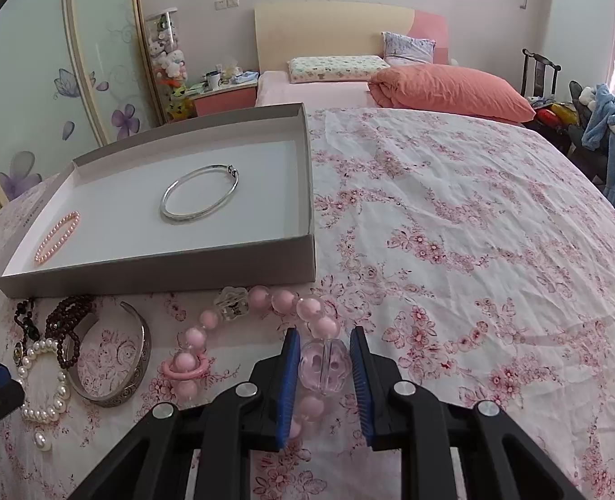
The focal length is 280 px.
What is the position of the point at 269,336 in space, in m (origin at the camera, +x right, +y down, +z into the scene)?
(-0.019, 0.042, 0.131)

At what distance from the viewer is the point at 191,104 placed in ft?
5.631

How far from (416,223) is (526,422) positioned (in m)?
0.142

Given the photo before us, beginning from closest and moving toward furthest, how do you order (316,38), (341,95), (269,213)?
(269,213)
(341,95)
(316,38)

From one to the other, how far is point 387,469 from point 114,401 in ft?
0.444

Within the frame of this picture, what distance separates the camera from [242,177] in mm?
227

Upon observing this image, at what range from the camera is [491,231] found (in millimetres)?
170

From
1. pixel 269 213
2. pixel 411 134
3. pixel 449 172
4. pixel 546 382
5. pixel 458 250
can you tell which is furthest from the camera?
pixel 411 134

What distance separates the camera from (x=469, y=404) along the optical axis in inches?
3.78

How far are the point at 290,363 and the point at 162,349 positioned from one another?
84 mm

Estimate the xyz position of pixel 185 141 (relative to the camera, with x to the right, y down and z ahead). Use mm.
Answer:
(-139, -124, 279)

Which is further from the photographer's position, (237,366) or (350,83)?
(350,83)

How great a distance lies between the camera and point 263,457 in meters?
0.091

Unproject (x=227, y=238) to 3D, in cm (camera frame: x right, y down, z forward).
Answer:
(-5.2, -0.8, 17.7)

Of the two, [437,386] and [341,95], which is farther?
[341,95]

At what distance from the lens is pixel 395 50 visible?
1580 mm

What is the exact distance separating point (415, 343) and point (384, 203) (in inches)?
4.23

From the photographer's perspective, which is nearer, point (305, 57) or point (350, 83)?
point (350, 83)

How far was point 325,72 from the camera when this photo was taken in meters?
1.454

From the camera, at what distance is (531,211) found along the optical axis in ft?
0.607

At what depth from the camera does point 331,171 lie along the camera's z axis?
0.227 m

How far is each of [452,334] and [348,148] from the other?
7.72 inches

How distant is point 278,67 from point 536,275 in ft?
7.064
